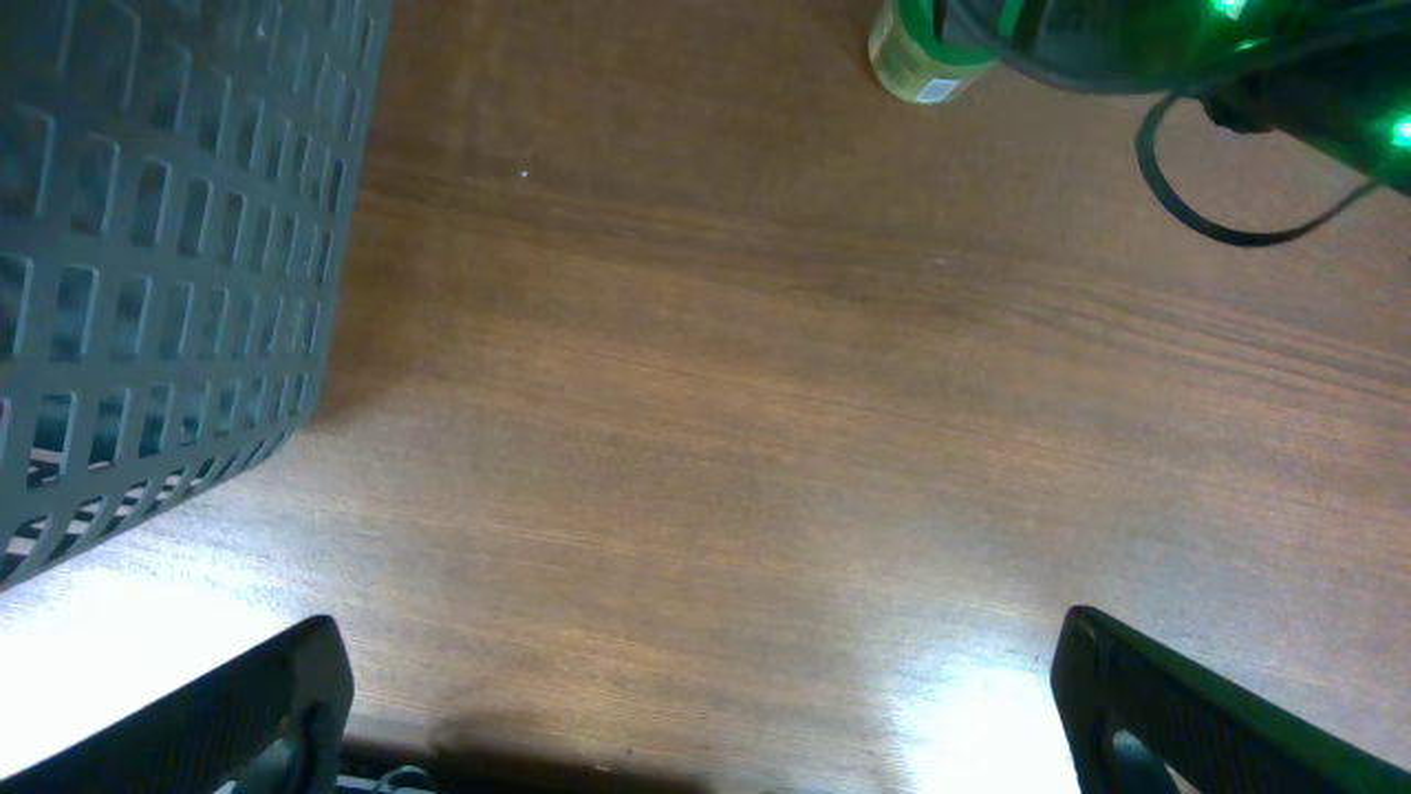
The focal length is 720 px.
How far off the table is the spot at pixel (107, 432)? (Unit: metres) 0.188
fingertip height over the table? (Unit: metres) 0.329
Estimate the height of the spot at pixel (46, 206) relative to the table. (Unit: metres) 0.232
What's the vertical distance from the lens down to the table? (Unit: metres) 0.422
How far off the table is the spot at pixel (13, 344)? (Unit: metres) 0.234
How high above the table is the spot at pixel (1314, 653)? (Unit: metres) 0.000
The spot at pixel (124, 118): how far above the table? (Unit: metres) 0.210
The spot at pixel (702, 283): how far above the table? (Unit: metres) 0.000
